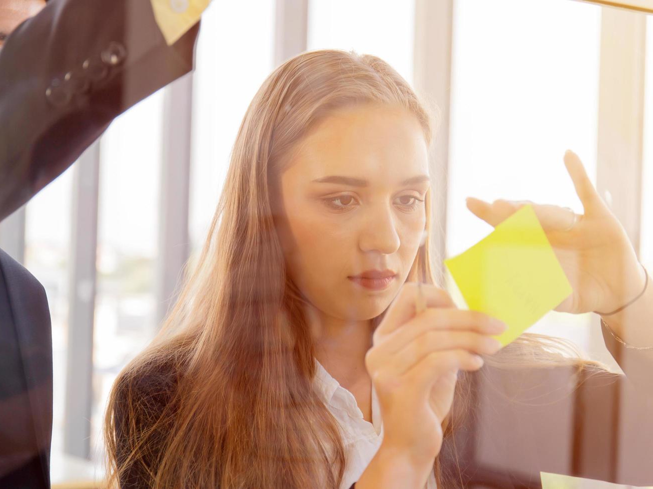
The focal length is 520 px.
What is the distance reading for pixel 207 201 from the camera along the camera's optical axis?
25.1 inches

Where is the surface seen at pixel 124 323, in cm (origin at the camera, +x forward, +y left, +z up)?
(64, 25, -10)

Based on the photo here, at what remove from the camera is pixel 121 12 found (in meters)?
0.52

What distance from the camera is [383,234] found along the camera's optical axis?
57cm

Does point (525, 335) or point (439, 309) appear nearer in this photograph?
point (439, 309)

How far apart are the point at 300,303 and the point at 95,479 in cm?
35

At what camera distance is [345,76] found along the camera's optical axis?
63cm

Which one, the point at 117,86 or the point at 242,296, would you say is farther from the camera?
the point at 242,296

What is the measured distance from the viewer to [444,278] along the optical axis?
0.57 metres

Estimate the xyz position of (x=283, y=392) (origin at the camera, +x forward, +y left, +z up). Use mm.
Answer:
(642, 53, -183)

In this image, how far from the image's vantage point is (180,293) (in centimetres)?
65

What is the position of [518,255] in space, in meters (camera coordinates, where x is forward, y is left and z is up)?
(0.57, -0.21, -0.01)

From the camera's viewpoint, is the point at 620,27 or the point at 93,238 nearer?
the point at 93,238

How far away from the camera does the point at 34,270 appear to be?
1.95ft

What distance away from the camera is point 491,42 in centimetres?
74

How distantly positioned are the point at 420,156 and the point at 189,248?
11.8 inches

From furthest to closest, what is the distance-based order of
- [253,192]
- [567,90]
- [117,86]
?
[567,90] → [253,192] → [117,86]

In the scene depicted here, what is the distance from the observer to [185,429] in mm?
672

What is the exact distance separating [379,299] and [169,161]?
0.29 meters

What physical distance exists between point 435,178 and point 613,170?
1.14 feet

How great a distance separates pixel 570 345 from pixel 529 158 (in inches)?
10.8

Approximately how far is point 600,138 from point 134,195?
2.27 feet

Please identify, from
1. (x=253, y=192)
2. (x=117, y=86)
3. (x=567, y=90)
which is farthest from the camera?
(x=567, y=90)
